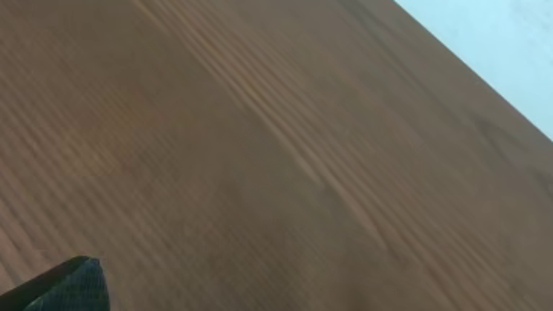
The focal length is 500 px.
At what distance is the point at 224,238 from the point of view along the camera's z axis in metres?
0.285

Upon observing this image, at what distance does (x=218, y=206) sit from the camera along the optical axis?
297mm

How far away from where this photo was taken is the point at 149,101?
32.2 cm

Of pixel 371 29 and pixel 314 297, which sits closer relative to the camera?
pixel 314 297

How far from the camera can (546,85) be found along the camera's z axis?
0.582 metres

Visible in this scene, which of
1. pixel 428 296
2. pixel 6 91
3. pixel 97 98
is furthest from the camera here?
pixel 428 296

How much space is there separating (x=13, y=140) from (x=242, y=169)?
0.414 feet

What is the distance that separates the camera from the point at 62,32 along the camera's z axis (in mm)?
325

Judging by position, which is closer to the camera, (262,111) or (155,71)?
(155,71)

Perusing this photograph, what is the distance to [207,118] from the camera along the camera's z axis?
0.336 metres

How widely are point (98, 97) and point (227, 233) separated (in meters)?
0.112

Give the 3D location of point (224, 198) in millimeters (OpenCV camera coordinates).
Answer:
(-30, 25, 301)

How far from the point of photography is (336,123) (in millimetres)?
397

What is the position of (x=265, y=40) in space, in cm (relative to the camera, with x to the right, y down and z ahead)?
(-0.9, -9.9, 42.4)

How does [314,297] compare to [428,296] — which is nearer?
[314,297]

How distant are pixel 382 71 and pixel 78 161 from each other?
0.309 meters

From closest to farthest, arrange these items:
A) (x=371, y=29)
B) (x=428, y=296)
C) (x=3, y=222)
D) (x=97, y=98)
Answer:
(x=3, y=222) → (x=97, y=98) → (x=428, y=296) → (x=371, y=29)

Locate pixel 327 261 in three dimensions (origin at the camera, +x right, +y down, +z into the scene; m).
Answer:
(0.031, 0.063, 0.307)

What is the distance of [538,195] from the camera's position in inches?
18.70

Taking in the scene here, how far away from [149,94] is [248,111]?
0.230 ft

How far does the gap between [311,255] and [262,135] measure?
0.300 feet

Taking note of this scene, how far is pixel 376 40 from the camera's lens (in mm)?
520

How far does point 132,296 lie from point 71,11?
200 mm
